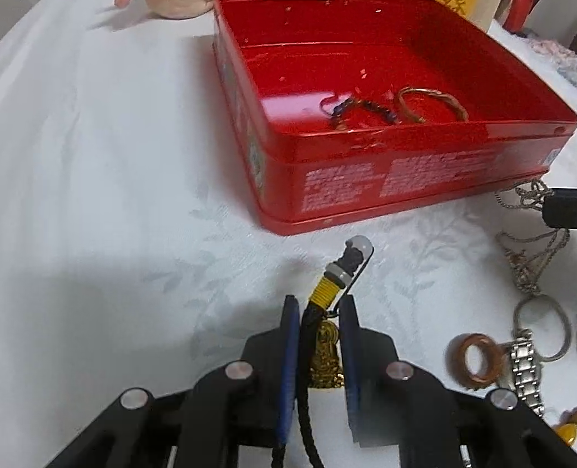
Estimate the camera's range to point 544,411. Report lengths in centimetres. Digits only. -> 12.9
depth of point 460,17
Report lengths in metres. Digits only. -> 0.271
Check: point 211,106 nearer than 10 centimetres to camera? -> no
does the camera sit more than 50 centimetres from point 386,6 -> no
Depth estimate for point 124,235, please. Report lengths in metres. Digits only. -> 0.176
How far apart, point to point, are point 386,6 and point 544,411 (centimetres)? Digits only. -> 38.7
